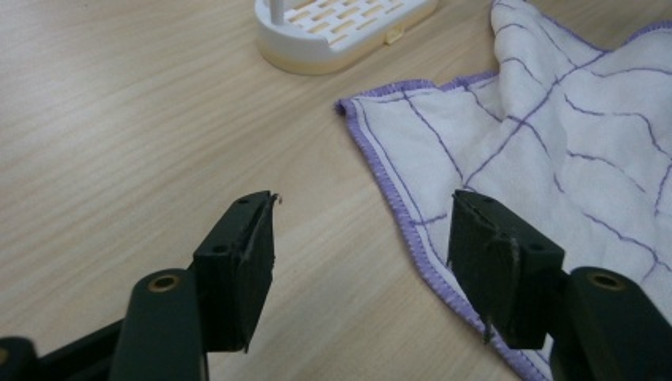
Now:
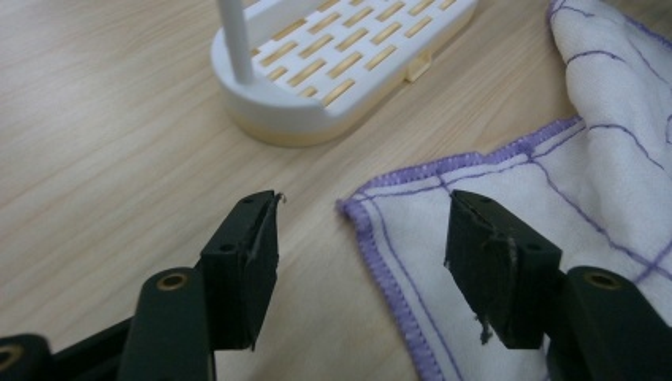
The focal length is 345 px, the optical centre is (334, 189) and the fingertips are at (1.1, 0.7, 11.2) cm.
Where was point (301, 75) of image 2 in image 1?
[313, 30]
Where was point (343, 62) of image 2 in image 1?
[341, 25]
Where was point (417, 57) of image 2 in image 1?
[393, 28]
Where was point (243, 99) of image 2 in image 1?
[275, 33]
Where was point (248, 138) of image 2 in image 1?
[273, 68]
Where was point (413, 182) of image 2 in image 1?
[385, 95]
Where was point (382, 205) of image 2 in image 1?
[364, 104]
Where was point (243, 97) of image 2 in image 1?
[276, 32]
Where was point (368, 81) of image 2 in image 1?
[358, 35]
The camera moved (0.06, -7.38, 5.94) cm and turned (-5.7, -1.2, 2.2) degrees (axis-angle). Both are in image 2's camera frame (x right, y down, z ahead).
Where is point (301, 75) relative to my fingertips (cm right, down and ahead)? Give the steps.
Same point in image 1: (313, 30)
Lens distortion: small
Corrected for the turn = (313, 30) rotated by (5.7, 1.2, -2.2) degrees = (312, -13)
Parallax in y = -13 − 75 = -88 px
Pixels from centre = -13 − 189 = -202 px
Depth = (focal length × move down − pixels from centre × move ahead) / parallax = (345 × (-7.38) − (-202) × 5.94) / (-88) = (-2546.1 − (-1199.88)) / (-88) = -1346.22 / (-88) = 15.3 cm
Right of the camera = (x − centre x) × depth / focal length = (301 − 334) × 15.3 / 345 = -1.5 cm
Down from the camera = (y − centre y) × depth / focal length = (75 − 189) × 15.3 / 345 = -5.1 cm
Offset = (right, down, depth) − fingertips = (-1.5, -5.1, 15.3) − (1.1, 0.7, 11.2) = (-2.6, -5.8, 4.1) cm
Between the fingers? no
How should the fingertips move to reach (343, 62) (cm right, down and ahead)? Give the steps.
Same point in image 1: (341, 25)
Lens distortion: small
Corrected for the turn = (341, 25) rotated by (5.7, 1.2, -2.2) degrees = (341, -20)
Parallax in y = -20 − 62 = -82 px
Pixels from centre = -20 − 189 = -209 px
Depth = (focal length × move down − pixels from centre × move ahead) / parallax = (345 × (-7.38) − (-209) × 5.94) / (-82) = (-2546.1 − (-1241.46)) / (-82) = -1304.64 / (-82) = 15.9 cm
Right of the camera = (x − centre x) × depth / focal length = (343 − 334) × 15.9 / 345 = 0.4 cm
Down from the camera = (y − centre y) × depth / focal length = (62 − 189) × 15.9 / 345 = -5.9 cm
Offset = (right, down, depth) − fingertips = (0.4, -5.9, 15.9) − (1.1, 0.7, 11.2) = (-0.7, -6.6, 4.7) cm
Between the fingers? no
